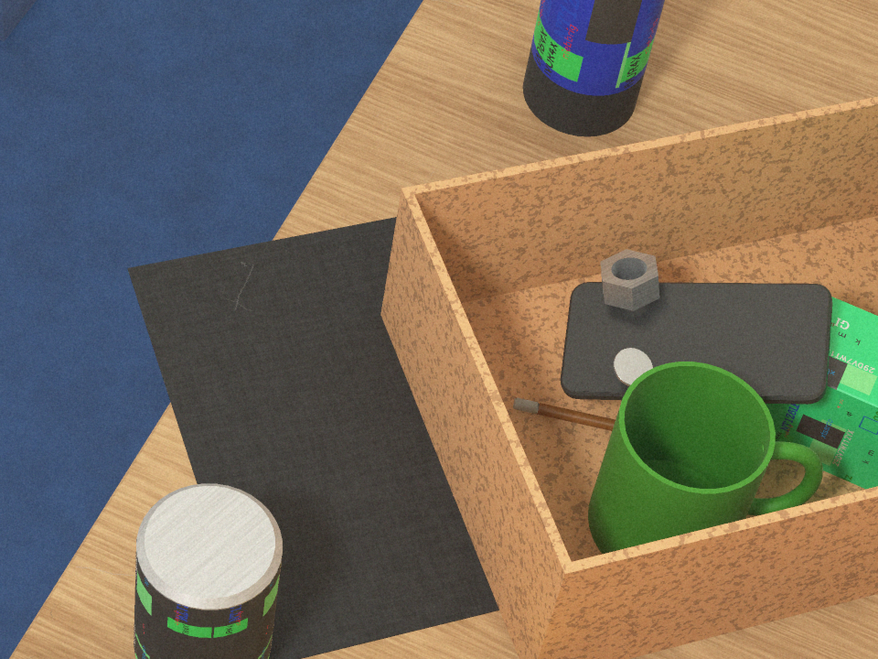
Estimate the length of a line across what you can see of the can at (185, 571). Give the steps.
True size: about 7.2 cm
Edges: (135, 570), (279, 573)
Apparent size = sqrt((279 - 135)^2 + (573 - 570)^2) = 144 px
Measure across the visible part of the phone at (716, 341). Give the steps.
True size: about 15.2 cm
Edges: (565, 338), (828, 344)
Apparent size = sqrt((828 - 565)^2 + (344 - 338)^2) = 263 px
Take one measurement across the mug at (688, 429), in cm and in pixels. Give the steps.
True size: about 9.4 cm
Edges: (672, 363), (713, 526)
Apparent size = sqrt((713 - 672)^2 + (526 - 363)^2) = 168 px
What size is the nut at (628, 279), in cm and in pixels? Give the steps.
True size: about 3.2 cm
Edges: (602, 282), (657, 277)
Apparent size = sqrt((657 - 602)^2 + (282 - 277)^2) = 55 px
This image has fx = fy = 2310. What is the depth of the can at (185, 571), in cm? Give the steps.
Distance from the camera = focal length * true size / apparent size = 2310 * 7.2 / 144 = 115.5 cm
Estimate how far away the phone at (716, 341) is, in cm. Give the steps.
Distance from the camera = focal length * true size / apparent size = 2310 * 15.2 / 263 = 133.5 cm
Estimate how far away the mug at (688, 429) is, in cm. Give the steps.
Distance from the camera = focal length * true size / apparent size = 2310 * 9.4 / 168 = 129.2 cm
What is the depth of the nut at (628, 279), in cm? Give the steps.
Distance from the camera = focal length * true size / apparent size = 2310 * 3.2 / 55 = 134.4 cm
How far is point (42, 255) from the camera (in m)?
2.524
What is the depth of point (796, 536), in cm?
122.8
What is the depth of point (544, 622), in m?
1.219
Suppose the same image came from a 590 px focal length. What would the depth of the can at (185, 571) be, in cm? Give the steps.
Distance from the camera = focal length * true size / apparent size = 590 * 7.2 / 144 = 29.5 cm
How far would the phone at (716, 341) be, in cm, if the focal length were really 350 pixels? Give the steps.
Distance from the camera = focal length * true size / apparent size = 350 * 15.2 / 263 = 20.2 cm
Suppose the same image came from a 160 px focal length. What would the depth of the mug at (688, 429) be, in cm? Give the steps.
Distance from the camera = focal length * true size / apparent size = 160 * 9.4 / 168 = 9.0 cm
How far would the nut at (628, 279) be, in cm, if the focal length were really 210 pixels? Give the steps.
Distance from the camera = focal length * true size / apparent size = 210 * 3.2 / 55 = 12.2 cm
